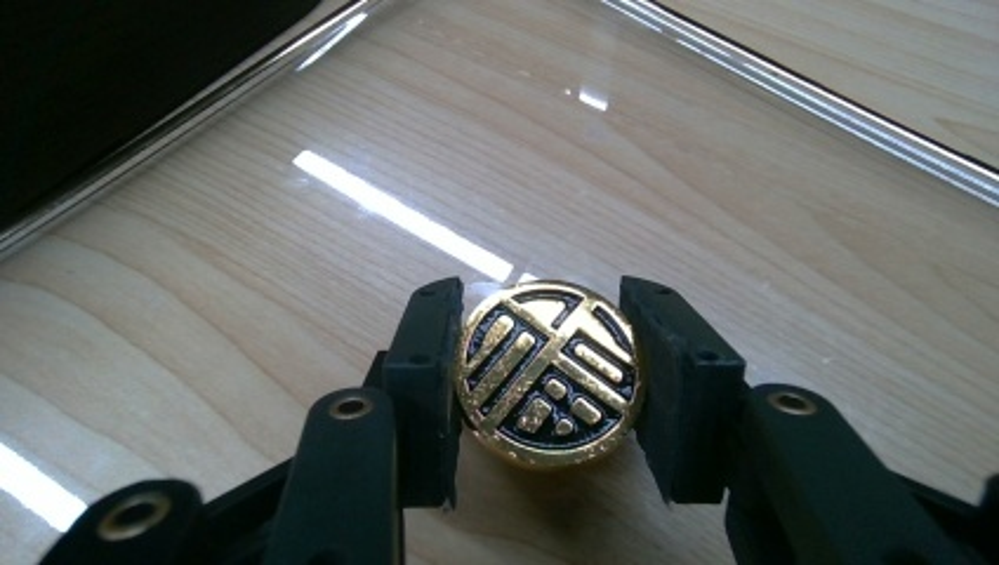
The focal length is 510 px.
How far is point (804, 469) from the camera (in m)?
0.06
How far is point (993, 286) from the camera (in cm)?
12.9
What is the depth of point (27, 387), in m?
0.12
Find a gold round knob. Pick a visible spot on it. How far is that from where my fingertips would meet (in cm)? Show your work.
Where the fingertips would meet: pixel (539, 312), depth: about 11.2 cm
Gold round knob: pixel (550, 389), depth: about 8.5 cm
Forward = object depth - fingertip depth = 8.5 - 11.2 = -2.7 cm
Right of the fingertips: about 0.0 cm
Down from the fingertips: about 1.1 cm
Total distance = sqrt(forward^2 + right^2 + down^2) = sqrt((-2.7)^2 + 0.0^2 + 1.1^2) = 2.9 cm
